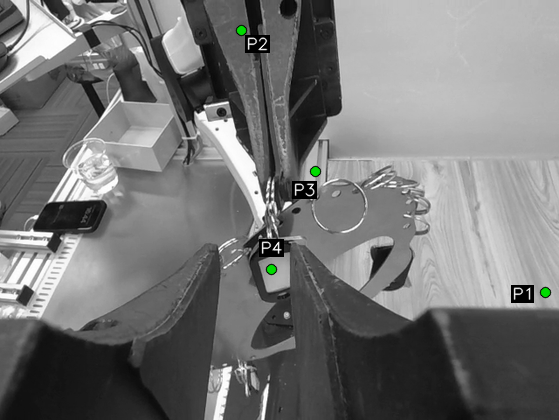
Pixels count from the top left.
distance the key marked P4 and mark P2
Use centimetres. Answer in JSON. {"value_cm": 10.4}
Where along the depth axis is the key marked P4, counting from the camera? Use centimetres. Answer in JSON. {"value_cm": 16.3}
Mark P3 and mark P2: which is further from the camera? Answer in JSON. {"value": "mark P3"}
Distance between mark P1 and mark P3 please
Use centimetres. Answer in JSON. {"value_cm": 41.8}
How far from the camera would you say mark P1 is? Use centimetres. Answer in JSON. {"value_cm": 56.0}
